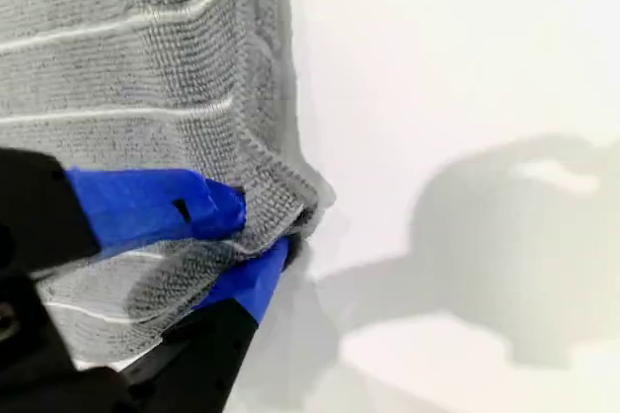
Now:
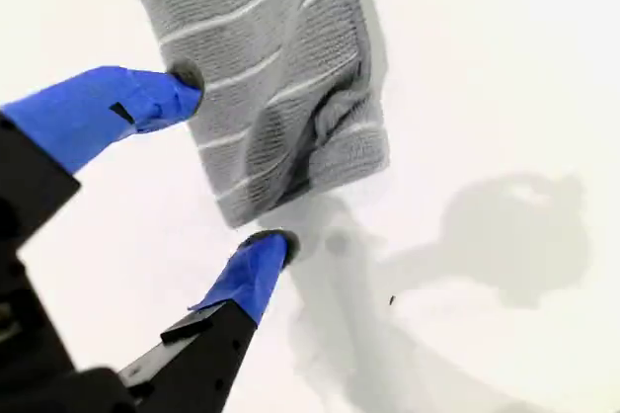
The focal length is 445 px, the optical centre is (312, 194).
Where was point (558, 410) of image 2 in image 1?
out of view
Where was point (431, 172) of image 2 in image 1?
out of view
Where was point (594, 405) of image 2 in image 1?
out of view
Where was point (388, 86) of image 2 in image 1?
out of view
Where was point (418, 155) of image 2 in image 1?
out of view
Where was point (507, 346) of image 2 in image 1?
out of view
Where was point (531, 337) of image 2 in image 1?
out of view
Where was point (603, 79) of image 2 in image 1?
out of view
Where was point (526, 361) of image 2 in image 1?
out of view
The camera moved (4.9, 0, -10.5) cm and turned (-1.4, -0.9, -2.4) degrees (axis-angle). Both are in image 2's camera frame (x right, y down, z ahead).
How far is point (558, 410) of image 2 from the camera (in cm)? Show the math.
Match in image 1: out of view, so can't triangulate
Estimated depth ≈ 18.6 cm
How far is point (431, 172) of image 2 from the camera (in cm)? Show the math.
Match in image 1: out of view, so can't triangulate
Estimated depth ≈ 18.7 cm
